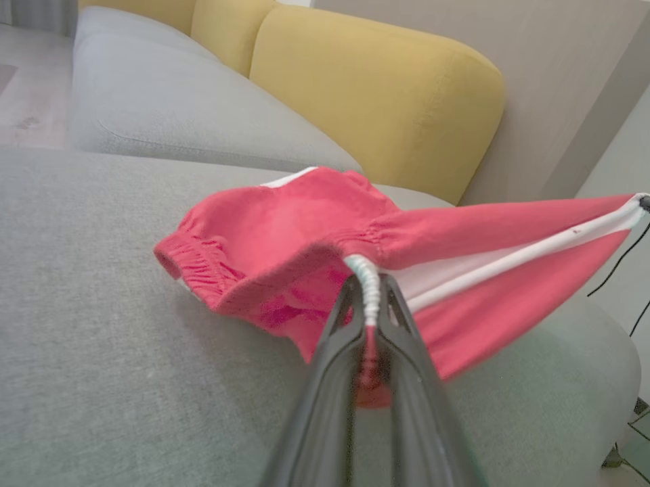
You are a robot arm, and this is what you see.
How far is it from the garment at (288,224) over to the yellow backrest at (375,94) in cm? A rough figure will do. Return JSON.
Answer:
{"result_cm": 74}
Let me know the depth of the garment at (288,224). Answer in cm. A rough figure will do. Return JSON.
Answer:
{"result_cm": 24}
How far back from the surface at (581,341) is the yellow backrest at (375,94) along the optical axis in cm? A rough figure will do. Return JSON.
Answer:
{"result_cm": 52}
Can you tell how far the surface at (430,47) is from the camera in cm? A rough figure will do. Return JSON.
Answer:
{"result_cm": 76}
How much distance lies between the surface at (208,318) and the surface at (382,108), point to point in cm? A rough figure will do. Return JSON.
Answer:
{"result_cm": 78}
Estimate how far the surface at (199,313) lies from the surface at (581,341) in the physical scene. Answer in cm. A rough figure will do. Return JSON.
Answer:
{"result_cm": 40}
